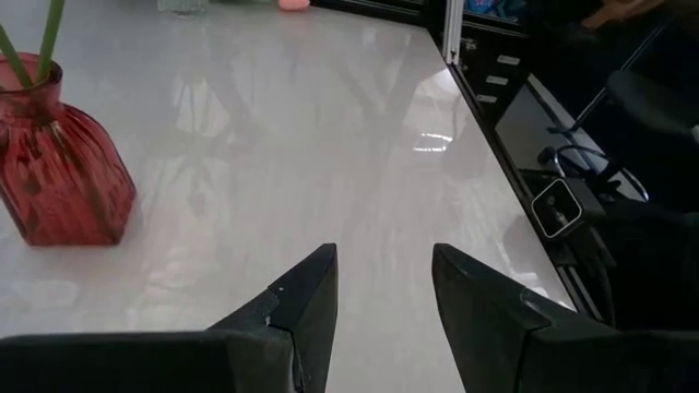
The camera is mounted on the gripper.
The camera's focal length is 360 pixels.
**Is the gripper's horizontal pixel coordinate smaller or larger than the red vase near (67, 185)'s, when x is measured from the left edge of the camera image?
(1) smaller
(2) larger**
(2)

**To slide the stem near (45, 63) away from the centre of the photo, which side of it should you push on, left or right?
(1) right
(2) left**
(1)

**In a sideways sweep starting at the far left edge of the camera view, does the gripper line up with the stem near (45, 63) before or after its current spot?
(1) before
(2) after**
(1)

